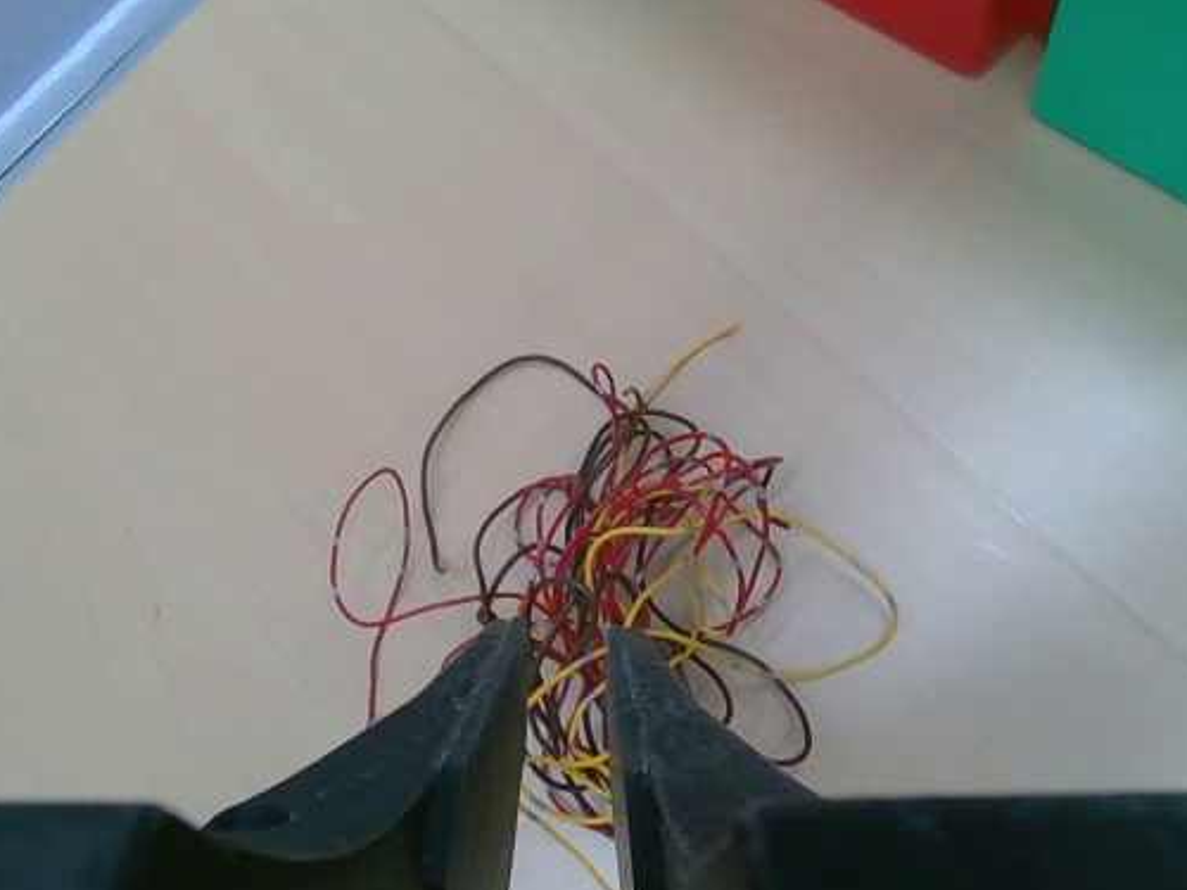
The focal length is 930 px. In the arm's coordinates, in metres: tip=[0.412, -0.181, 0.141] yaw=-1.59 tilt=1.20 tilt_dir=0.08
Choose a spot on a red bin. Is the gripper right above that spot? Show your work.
Red bin: pixel (960, 10)
Going straight down, the gripper lands at: (695, 718)
Offset right in the picture ≈ 0.090 m
Offset up in the picture ≈ 0.192 m
Picture right, in the arm's axes = (cos(yaw), sin(yaw)) = (cos(-1.59), sin(-1.59)) = (-0.019, -1.000)
Picture up, in the arm's axes = (-sin(yaw), cos(yaw)) = (1.000, -0.019)
Move = offset right · picture right + offset up · picture up = 0.090 · (-0.019, -1.000) + 0.192 · (1.000, -0.019) = (0.190, -0.094) m
New position = tip + move = (0.412, -0.181) + (0.190, -0.094) = (0.602, -0.275) m
Distance to move = √(0.190² + (-0.094)²) = 0.212 m
Lined up (within 0.02 m)? 0.212 ≥ 0.02, so no
